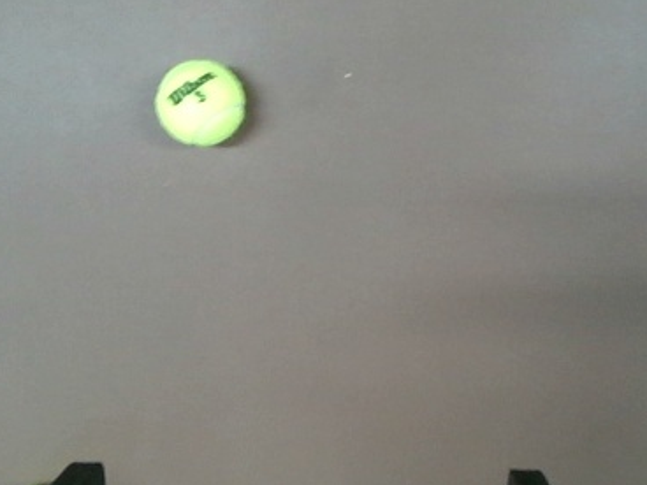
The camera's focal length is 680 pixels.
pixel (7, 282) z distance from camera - 631 mm.
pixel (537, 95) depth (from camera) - 583 mm.
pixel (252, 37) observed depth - 584 mm.
